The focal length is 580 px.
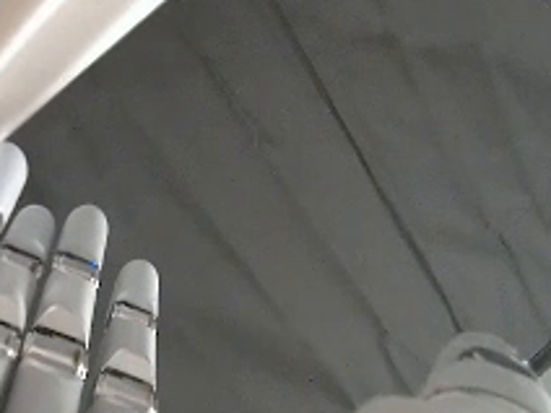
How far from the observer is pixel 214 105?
2.046ft

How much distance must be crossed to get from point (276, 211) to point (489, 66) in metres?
0.288

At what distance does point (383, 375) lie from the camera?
77.0 cm

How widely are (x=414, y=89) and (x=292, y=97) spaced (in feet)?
0.486

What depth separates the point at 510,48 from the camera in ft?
2.604

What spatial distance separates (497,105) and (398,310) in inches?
9.42

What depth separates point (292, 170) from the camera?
675 mm

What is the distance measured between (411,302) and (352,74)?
264 millimetres

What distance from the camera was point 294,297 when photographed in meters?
0.695

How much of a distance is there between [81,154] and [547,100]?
0.556 meters

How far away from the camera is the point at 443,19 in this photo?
2.450 ft

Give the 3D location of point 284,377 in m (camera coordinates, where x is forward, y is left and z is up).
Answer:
(0.701, -0.009, -0.190)

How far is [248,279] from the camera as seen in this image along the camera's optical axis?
0.663 meters

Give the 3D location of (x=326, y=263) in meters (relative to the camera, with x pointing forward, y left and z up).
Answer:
(0.710, -0.051, -0.064)

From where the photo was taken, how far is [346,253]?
2.371ft

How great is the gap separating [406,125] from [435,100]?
0.042 metres

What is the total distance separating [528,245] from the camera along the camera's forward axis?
85.0 centimetres

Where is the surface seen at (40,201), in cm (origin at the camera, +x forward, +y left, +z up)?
(54.3, 22.9, 0.8)
